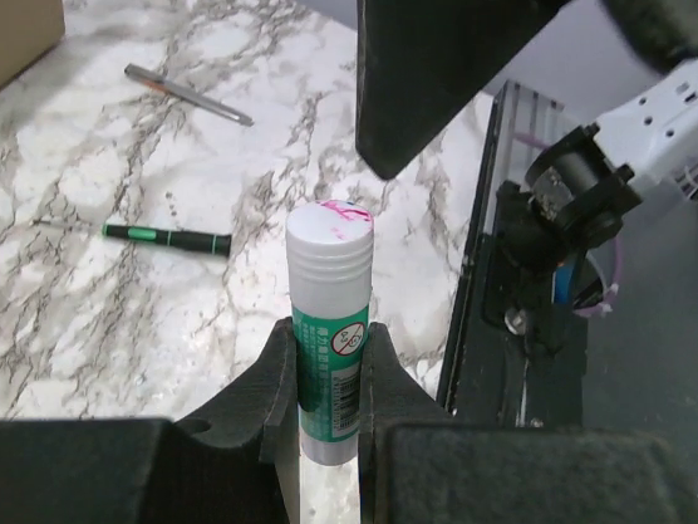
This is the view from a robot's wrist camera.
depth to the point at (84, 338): 0.35 meters
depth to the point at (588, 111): 0.69 meters
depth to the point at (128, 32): 0.53 meters
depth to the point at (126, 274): 0.38 meters
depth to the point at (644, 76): 0.63 meters
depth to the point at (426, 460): 0.03 meters
